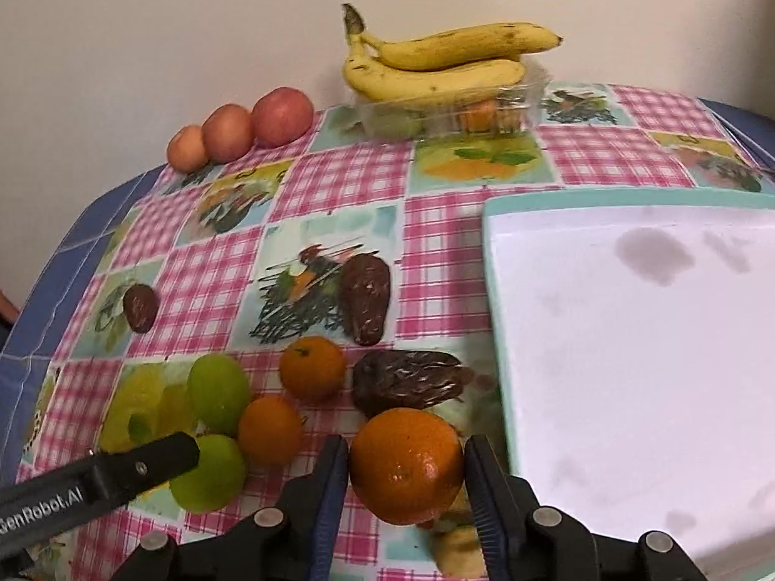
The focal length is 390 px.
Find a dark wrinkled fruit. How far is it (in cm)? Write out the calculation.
Position in the image: (364, 293)
Edge pixels: (339, 298), (389, 301)
Span in the image = √((389 − 339)² + (301 − 298)²) = 50 px
Physical span ≈ 2.9 cm
Distance = focal length × physical span ÷ span in the image = 390 × 2.9 ÷ 50 = 22.6 cm
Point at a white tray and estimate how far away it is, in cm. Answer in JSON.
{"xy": [698, 381], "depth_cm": 16.1}
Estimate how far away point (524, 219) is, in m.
0.23
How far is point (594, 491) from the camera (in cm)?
15.2
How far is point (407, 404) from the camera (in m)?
0.18
